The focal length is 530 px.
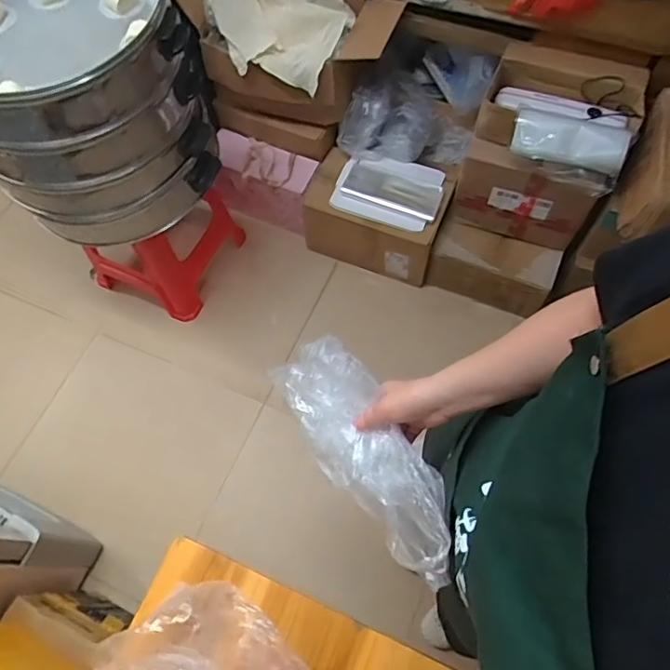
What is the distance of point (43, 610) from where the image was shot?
3.652ft

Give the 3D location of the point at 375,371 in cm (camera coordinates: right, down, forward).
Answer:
(12.6, 11.4, 164.9)

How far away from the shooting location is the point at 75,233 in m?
1.258

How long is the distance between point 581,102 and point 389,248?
61.5cm

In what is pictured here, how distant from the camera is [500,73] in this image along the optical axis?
131.3 centimetres

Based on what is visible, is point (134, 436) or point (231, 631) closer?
point (231, 631)

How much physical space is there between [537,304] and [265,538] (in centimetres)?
99.5

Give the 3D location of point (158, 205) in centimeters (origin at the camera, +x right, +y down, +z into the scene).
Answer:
(-42.5, -31.3, 127.9)

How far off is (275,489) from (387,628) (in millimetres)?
442

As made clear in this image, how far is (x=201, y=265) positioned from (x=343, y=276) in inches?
18.45

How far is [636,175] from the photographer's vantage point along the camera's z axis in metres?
1.217

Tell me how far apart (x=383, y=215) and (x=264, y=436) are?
71.9 centimetres

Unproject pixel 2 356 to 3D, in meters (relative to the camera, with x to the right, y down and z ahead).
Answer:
(-1.110, 0.073, 1.770)

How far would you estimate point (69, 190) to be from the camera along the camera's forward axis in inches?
45.11

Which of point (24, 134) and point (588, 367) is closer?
point (588, 367)

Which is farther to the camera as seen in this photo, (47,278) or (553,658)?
(47,278)

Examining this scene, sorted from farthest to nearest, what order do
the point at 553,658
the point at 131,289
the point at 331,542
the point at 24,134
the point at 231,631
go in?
the point at 131,289
the point at 331,542
the point at 24,134
the point at 231,631
the point at 553,658

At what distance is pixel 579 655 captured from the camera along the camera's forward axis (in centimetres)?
27.9

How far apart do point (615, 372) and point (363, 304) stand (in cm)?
145.8

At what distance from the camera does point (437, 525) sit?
559 mm

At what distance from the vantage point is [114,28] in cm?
115.5

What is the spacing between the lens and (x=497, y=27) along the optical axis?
129.7cm

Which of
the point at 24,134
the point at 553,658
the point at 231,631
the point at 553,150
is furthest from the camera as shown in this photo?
the point at 553,150
